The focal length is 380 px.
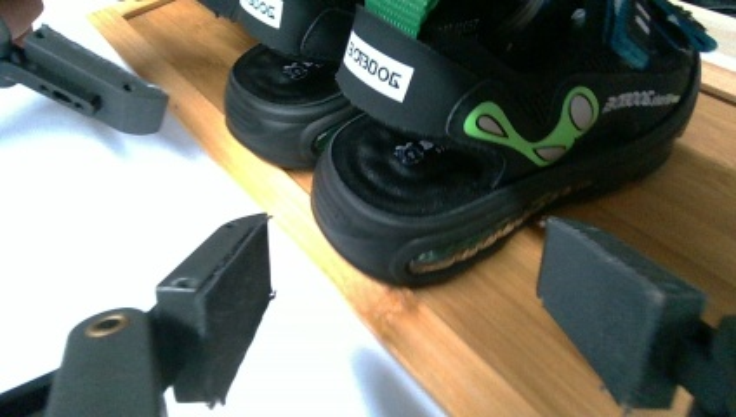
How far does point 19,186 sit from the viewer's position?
0.194 m

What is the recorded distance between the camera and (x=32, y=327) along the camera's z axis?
0.150 meters

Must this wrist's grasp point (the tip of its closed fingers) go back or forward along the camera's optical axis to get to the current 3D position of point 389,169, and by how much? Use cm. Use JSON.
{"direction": "forward", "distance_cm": 2.2}

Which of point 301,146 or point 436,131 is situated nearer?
point 436,131

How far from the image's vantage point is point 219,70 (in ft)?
0.757

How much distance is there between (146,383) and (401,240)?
8.7 centimetres

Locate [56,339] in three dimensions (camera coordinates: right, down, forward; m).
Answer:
(-0.122, 0.051, 0.147)

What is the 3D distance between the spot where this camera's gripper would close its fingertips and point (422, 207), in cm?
1.7

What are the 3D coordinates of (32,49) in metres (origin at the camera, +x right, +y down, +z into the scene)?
(-0.119, -0.056, 0.133)

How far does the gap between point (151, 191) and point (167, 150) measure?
0.028m

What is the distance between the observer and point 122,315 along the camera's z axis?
6.1 centimetres

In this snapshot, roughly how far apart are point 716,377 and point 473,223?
7.4cm

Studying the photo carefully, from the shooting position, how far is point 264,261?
0.299 ft

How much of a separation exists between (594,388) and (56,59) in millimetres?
214

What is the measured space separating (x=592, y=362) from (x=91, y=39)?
34.8 centimetres

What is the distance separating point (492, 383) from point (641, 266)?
6.8 cm

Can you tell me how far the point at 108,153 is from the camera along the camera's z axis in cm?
20.2

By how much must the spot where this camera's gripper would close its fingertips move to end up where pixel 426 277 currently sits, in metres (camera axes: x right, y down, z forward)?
(0.012, 0.018, 0.025)

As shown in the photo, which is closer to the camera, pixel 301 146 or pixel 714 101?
pixel 301 146

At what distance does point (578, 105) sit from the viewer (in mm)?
126

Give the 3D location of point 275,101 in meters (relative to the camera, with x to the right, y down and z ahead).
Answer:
(-0.039, -0.046, 0.161)

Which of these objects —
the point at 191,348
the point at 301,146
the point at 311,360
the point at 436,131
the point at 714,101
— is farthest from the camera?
the point at 714,101

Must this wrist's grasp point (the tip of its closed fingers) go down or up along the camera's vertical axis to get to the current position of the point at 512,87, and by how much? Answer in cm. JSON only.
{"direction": "up", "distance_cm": 4.3}

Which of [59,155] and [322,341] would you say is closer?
[322,341]

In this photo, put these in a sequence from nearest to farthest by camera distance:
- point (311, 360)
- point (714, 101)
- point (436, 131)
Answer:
point (436, 131) → point (311, 360) → point (714, 101)

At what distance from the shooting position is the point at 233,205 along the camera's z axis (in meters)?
0.176

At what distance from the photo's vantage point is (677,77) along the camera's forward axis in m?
0.138
